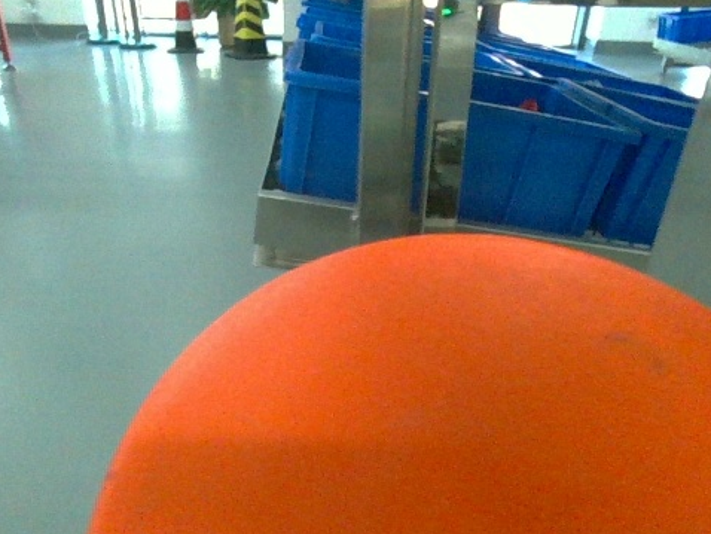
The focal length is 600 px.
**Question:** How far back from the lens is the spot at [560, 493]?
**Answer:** 6.2 cm

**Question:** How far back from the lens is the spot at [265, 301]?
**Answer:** 9.2 cm

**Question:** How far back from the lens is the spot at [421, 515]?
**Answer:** 6.1 cm

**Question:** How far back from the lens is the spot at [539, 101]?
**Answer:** 110.7 cm

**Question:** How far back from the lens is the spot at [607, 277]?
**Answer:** 9.1 cm

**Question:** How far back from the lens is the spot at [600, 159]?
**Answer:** 83.8 cm

